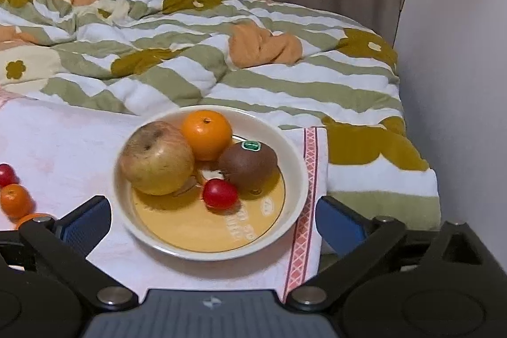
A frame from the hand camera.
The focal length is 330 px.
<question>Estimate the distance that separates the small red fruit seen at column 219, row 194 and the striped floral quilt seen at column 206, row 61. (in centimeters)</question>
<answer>Roughly 56.2 cm.</answer>
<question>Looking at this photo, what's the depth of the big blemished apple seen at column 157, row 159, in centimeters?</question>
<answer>Roughly 29.5 cm.</answer>
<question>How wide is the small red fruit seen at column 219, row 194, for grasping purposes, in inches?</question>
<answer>Roughly 1.4 in.</answer>
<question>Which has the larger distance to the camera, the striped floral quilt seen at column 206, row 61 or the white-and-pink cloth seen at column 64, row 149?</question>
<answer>The striped floral quilt.</answer>
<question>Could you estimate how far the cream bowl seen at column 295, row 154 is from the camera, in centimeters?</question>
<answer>Roughly 34.1 cm.</answer>
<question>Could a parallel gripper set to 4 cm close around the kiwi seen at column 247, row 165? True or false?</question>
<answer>False.</answer>
